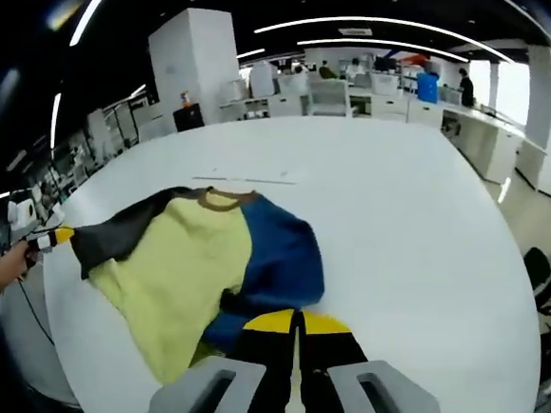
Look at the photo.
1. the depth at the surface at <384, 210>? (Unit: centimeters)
I'd estimate 29.0 cm.
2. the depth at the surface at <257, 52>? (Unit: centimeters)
I'd estimate 460.0 cm.
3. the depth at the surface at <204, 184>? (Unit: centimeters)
I'd estimate 45.9 cm.
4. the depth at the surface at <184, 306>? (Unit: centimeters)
I'd estimate 20.7 cm.
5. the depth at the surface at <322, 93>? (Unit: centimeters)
I'd estimate 184.8 cm.
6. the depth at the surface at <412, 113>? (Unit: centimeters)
I'd estimate 153.6 cm.
